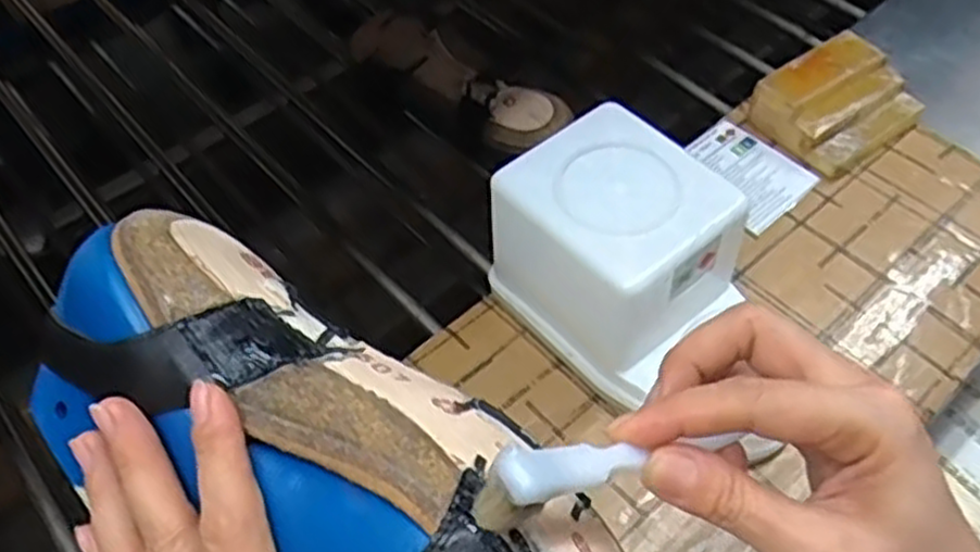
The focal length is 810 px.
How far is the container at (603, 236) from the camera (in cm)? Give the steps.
Endpoints: (520, 155), (698, 325)
True span: about 14.1 cm
Span in pixels = sqrt((698 - 520)^2 + (325 - 155)^2) = 246 px
Depth = focal length * true span / span in pixels = 810 * 14.1 / 246 = 46.4 cm
